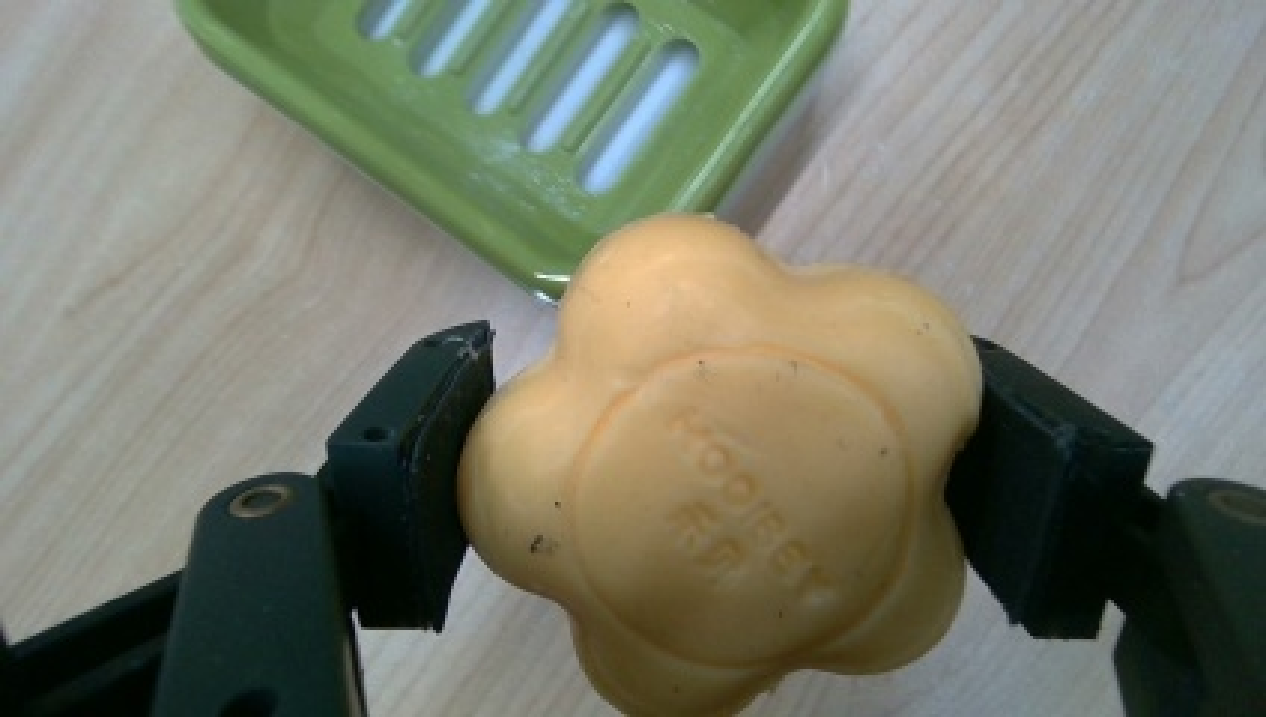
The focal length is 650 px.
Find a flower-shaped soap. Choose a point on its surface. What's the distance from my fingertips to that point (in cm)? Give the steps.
Where the fingertips would meet: pixel (691, 370), depth ≈ 11.2 cm
Flower-shaped soap: pixel (706, 464), depth ≈ 6.3 cm
Forward = object depth - fingertip depth = 6.3 - 11.2 = -4.9 cm
Right of the fingertips ≈ -0.3 cm
Down from the fingertips ≈ 0.8 cm
Straight-line distance = sqrt(forward^2 + right^2 + down^2) = sqrt((-4.9)^2 + (-0.3)^2 + 0.8^2) = 5.0 cm
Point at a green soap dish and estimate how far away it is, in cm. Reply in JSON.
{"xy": [556, 118], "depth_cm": 15.3}
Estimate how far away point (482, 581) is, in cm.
16.0
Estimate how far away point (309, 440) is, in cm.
16.6
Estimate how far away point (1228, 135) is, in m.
0.145
